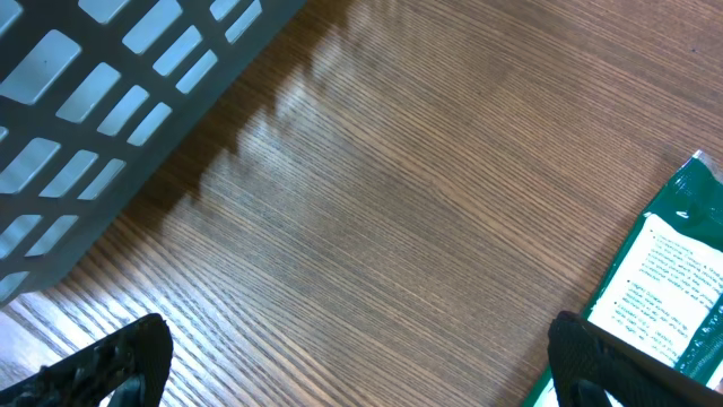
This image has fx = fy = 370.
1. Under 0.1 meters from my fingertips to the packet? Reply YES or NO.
NO.
